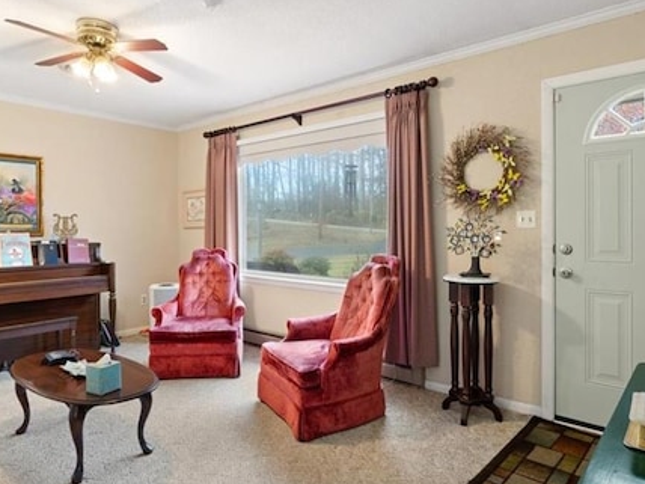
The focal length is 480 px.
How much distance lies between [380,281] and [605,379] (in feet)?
4.80

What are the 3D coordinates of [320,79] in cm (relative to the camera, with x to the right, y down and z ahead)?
(-2, -139, 406)

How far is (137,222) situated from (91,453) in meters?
3.37

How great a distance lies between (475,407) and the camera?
325 centimetres

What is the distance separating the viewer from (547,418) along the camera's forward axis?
10.1 feet

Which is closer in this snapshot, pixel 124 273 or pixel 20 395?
pixel 20 395

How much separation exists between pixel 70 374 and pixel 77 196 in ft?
9.53

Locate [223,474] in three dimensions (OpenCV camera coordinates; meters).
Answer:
(-0.50, 1.18, 2.40)

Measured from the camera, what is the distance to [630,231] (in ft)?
9.22

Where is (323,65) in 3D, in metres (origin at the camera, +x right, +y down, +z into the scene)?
(0.00, -1.38, 3.73)

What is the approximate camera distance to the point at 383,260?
3447mm

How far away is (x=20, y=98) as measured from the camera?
4517mm

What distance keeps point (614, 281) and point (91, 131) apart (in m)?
5.00

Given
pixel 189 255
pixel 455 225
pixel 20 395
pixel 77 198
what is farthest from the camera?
pixel 189 255

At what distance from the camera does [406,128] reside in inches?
143

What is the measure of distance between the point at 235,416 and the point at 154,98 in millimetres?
3143

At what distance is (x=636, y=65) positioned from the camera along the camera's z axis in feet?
9.05

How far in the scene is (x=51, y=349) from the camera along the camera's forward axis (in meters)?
4.49

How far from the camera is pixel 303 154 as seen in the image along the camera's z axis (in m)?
4.56

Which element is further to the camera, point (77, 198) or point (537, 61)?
point (77, 198)

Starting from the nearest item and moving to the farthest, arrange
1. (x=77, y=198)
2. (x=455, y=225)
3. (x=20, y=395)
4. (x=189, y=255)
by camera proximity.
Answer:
(x=20, y=395)
(x=455, y=225)
(x=77, y=198)
(x=189, y=255)

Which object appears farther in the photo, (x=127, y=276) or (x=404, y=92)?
(x=127, y=276)

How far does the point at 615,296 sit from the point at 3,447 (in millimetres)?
3661
